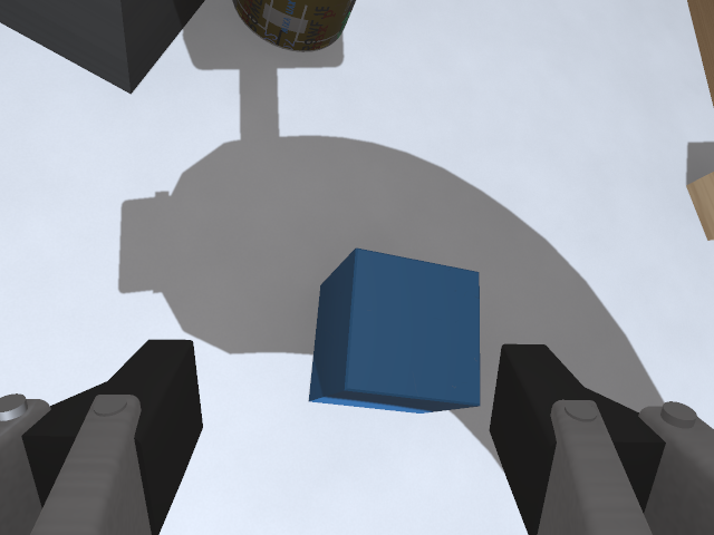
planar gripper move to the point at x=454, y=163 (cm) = 5 right; 1 up
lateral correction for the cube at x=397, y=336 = right
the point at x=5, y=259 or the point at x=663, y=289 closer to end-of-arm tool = point at x=5, y=259
